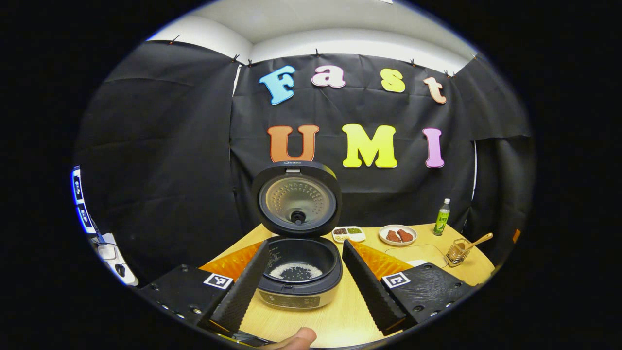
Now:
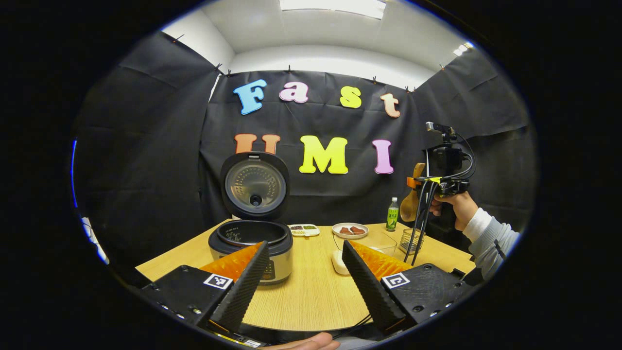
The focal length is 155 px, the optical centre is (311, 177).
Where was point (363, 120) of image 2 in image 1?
[410, 106]
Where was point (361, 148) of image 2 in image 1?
[410, 137]
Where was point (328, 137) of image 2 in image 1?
[373, 125]
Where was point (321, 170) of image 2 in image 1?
[368, 164]
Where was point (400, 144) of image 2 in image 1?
[449, 134]
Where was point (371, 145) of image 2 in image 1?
[422, 134]
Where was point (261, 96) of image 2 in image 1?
[291, 83]
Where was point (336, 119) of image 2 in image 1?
[380, 105]
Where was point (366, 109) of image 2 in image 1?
[411, 93]
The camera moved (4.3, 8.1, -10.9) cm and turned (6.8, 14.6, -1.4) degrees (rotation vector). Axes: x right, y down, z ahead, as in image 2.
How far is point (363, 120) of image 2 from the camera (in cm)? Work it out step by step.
Same point in image 1: (410, 106)
Lens distortion: too large to triangulate
Depth ≈ 112.1 cm
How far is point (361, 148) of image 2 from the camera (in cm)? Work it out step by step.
Same point in image 1: (410, 137)
Lens distortion: too large to triangulate
Depth ≈ 110.9 cm
